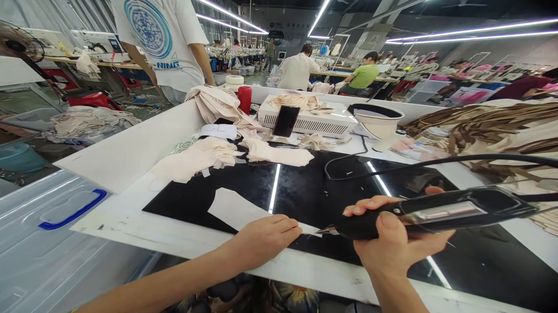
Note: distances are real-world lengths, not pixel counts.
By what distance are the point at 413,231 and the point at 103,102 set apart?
8.021 ft

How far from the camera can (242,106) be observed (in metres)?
0.631

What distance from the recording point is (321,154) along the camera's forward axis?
542mm

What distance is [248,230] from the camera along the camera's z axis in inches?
9.23

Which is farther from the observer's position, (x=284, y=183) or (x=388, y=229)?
(x=284, y=183)

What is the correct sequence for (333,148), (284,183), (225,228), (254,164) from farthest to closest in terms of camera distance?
(333,148) → (254,164) → (284,183) → (225,228)

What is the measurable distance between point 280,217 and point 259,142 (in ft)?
1.017

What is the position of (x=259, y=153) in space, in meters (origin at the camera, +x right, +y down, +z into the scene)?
(-0.062, -0.012, 0.424)

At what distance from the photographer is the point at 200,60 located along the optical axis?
0.749 meters

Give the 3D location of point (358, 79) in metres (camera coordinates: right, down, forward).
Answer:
(1.185, -1.580, 2.385)

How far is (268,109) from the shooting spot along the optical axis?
559 millimetres

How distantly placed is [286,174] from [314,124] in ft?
1.087

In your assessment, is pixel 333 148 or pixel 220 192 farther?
pixel 333 148

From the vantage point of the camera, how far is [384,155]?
0.649 meters

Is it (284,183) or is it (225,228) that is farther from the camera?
(284,183)

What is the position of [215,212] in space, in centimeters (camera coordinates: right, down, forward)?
(-13.9, 16.2, 27.7)

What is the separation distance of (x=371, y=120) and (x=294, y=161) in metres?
0.447

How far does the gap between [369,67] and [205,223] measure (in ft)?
10.230

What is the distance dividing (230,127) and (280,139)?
21.0 centimetres

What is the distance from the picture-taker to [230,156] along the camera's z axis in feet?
1.312

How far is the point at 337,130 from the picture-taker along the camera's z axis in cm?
64.0

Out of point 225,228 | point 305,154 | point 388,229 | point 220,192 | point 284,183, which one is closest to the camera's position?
point 388,229

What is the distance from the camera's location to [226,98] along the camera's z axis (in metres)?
0.511
